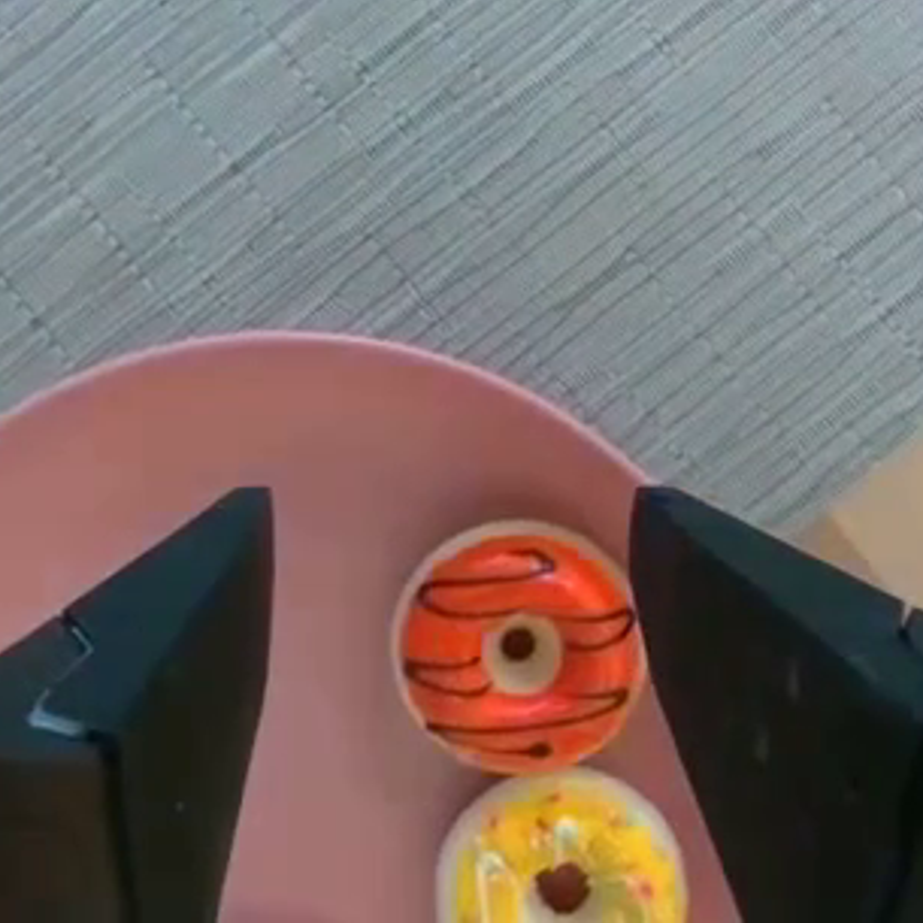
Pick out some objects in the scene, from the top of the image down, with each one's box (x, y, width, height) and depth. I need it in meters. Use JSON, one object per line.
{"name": "orange donut", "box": [393, 521, 252, 254], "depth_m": 0.196}
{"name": "yellow donut", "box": [436, 769, 251, 154], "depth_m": 0.191}

